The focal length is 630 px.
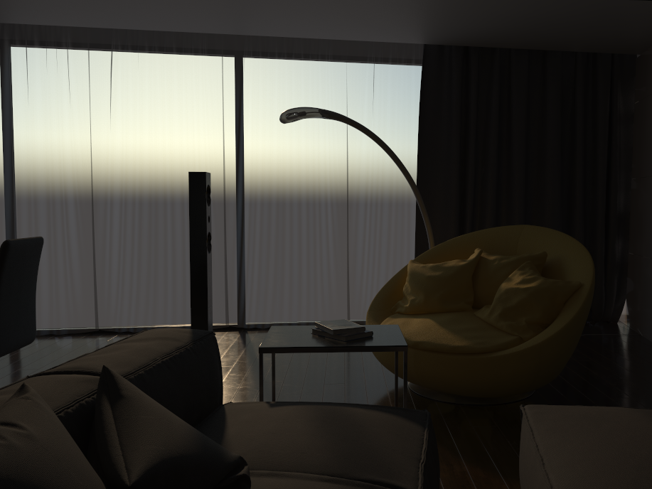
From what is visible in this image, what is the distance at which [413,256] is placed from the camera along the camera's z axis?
5.85 m

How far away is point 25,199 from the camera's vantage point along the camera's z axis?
5.62m

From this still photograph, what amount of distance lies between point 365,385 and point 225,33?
302 cm

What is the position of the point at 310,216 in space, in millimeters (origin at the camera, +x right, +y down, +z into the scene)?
(-138, -257, 5778)

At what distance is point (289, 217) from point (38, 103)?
2278 mm

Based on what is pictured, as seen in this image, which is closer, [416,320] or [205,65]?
[416,320]

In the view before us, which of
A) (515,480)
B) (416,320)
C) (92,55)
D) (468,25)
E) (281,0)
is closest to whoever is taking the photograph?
(515,480)

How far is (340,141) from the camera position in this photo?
5.74 meters

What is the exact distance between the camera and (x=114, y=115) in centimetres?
554

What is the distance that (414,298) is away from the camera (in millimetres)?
4042

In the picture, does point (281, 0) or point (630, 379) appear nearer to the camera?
point (630, 379)

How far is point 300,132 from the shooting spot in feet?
18.6

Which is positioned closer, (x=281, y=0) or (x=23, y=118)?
(x=281, y=0)

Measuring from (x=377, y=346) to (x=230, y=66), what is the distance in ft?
12.5

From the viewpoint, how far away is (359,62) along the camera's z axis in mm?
5705

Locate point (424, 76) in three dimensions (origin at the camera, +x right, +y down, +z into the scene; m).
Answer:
(0.86, -1.47, 5.40)

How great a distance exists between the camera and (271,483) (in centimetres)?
157

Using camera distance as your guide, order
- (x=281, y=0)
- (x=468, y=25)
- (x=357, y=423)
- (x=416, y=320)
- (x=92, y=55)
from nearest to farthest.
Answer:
1. (x=357, y=423)
2. (x=416, y=320)
3. (x=281, y=0)
4. (x=468, y=25)
5. (x=92, y=55)

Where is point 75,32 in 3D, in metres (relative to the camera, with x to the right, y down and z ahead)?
(-2.09, -1.78, 5.53)

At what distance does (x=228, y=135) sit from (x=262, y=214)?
2.48 feet

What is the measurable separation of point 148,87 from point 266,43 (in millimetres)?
1098

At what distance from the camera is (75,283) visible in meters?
5.64

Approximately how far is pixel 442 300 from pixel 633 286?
262 centimetres
